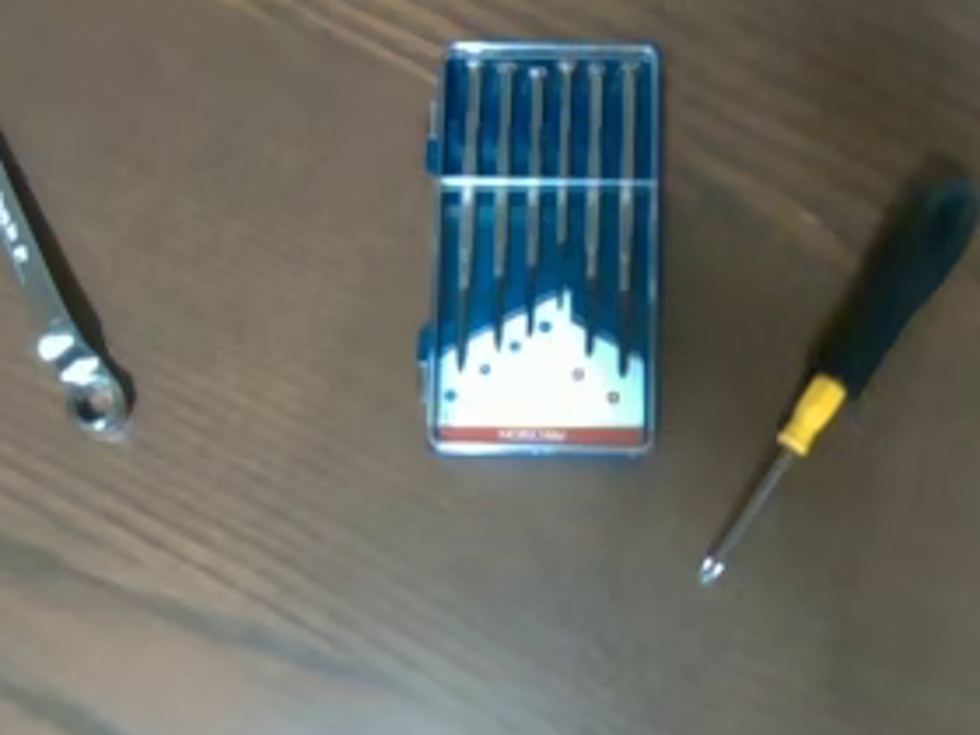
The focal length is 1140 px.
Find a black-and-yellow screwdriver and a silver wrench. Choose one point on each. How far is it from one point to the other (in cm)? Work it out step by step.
Black-and-yellow screwdriver: pixel (929, 229), depth ≈ 36.6 cm
Silver wrench: pixel (99, 393), depth ≈ 36.2 cm
Offset across the image ≈ 27.1 cm
Depth offset = 36.6 - 36.2 = 0.4 cm
Total distance = sqrt(offset across the image^2 + depth offset^2) = sqrt(27.1^2 + 0.4^2) = 27.1 cm
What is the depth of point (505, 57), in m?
0.367
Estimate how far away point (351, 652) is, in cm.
35.8
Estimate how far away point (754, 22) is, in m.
0.377
